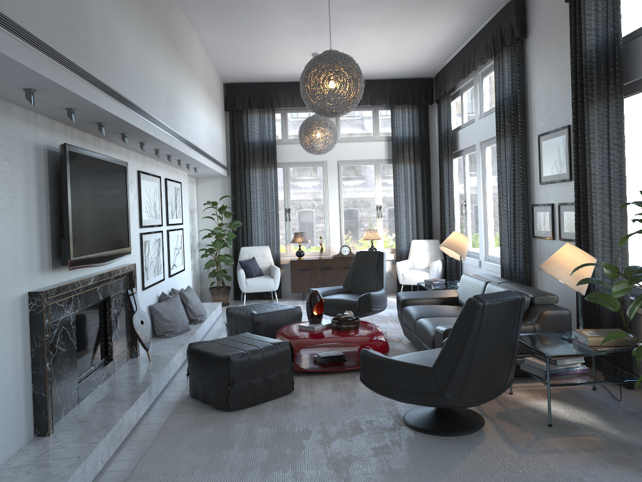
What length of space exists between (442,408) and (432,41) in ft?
15.8

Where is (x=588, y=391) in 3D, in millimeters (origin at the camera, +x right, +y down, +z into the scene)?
(1809, 1167, 3759)

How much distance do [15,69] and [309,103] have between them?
237 centimetres

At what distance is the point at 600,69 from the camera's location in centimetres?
394

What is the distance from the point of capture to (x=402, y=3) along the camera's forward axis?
546 centimetres

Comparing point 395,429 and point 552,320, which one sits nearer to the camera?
point 395,429

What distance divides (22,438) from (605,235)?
150 inches

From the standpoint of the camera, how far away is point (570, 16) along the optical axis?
438 centimetres

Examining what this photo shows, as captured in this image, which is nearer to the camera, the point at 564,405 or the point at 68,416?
the point at 68,416

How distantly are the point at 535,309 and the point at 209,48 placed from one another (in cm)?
476

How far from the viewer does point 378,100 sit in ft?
27.8

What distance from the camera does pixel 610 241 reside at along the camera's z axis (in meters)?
3.88

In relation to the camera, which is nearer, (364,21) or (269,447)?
(269,447)

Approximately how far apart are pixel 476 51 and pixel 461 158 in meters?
1.78

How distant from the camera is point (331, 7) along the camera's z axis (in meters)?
5.49

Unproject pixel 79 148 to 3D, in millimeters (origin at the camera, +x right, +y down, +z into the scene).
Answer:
(-1464, -425, 3366)

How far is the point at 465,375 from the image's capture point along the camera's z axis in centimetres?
290

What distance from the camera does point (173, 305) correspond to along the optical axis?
17.8 feet

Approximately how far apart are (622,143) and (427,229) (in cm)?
494

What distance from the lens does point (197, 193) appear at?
8.52 m

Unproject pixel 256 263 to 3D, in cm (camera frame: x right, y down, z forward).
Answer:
(-94, 65, 805)

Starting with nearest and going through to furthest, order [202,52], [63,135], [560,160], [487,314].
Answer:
[487,314], [63,135], [560,160], [202,52]

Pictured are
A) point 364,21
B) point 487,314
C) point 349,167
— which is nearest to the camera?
point 487,314
